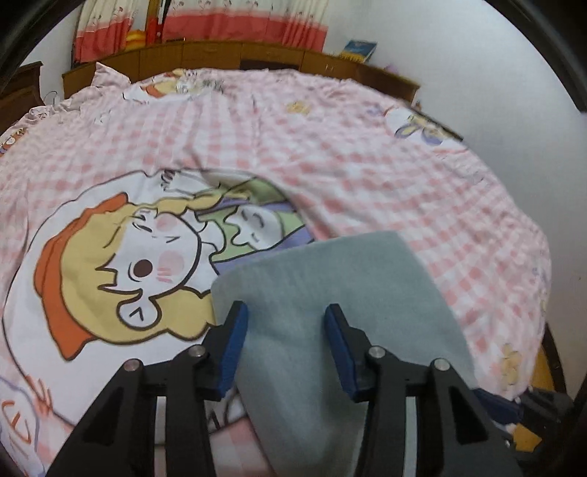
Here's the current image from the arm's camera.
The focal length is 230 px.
1. quick q: the spot at column 353, row 252 under 7 centimeters from the cam? Yes or no?
no
2. How far does the spot at column 218, row 317 lie from the point of view of this shot? Answer in cm.
12.7 centimeters
3. Measured from the camera, is the spot at column 294, row 342 farther than the spot at column 201, row 181? Yes or no?
no
4. The spot at column 231, row 150 and the spot at column 462, row 299: which one is nearer to the camera?
the spot at column 462, row 299
